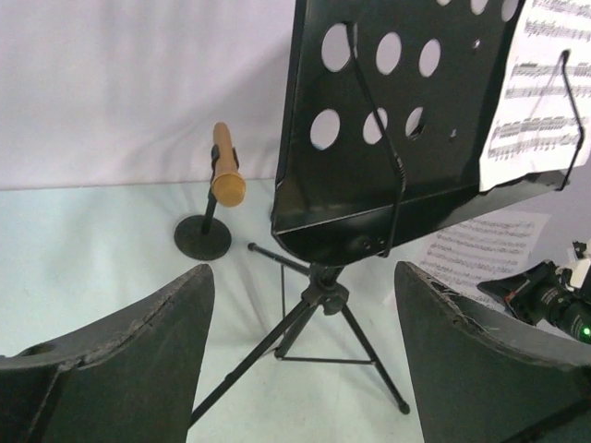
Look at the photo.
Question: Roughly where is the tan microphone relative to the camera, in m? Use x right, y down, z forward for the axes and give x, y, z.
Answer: (-0.114, -0.059, 0.571)

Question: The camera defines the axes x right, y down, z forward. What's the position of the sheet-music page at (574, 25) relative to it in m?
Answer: (0.247, -0.182, 0.362)

